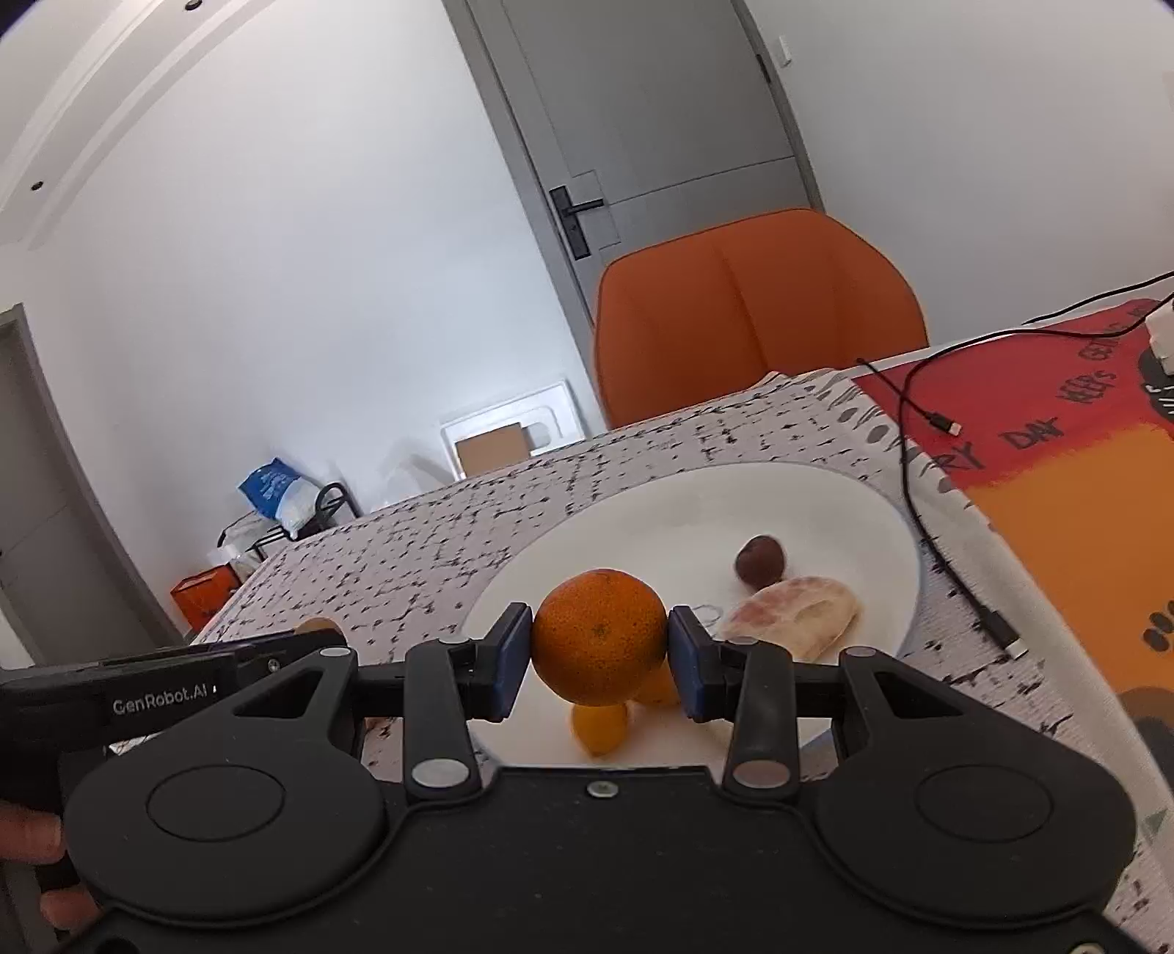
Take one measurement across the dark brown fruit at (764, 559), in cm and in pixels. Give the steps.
Physical span ≈ 2.4 cm
Opposite edges: (736, 572), (784, 551)
Apparent span = sqrt((784 - 736)^2 + (572 - 551)^2) = 52 px
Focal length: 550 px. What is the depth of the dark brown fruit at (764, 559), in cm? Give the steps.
Depth = focal length * physical span / apparent span = 550 * 2.4 / 52 = 25.4 cm
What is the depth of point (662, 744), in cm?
18.9
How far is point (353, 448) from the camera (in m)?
1.861
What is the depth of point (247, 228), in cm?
150.7
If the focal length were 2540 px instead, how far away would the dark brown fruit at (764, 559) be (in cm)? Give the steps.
Depth = focal length * physical span / apparent span = 2540 * 2.4 / 52 = 117.2 cm
